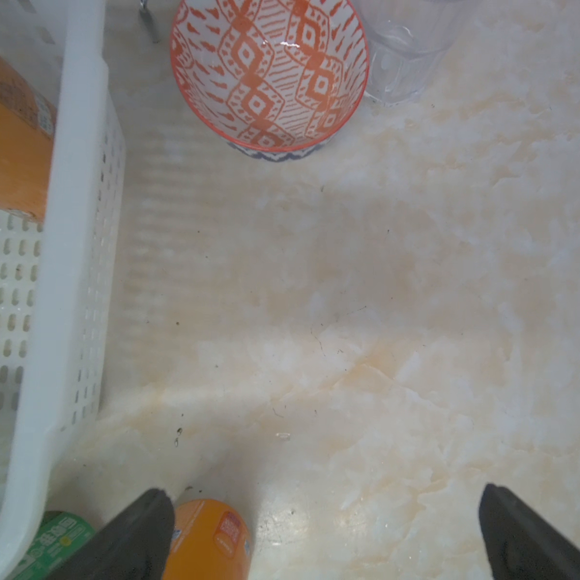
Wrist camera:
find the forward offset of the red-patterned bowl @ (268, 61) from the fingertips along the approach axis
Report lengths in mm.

~217 millimeters

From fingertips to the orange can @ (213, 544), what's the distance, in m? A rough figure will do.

~0.13 meters

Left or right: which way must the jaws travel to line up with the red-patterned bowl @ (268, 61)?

left

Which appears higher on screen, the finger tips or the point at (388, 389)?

the point at (388, 389)

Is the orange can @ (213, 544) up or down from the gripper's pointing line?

down

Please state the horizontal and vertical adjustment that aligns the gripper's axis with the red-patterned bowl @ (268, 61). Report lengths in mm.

left by 45 millimeters / up by 129 millimeters

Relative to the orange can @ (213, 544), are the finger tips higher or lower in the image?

higher

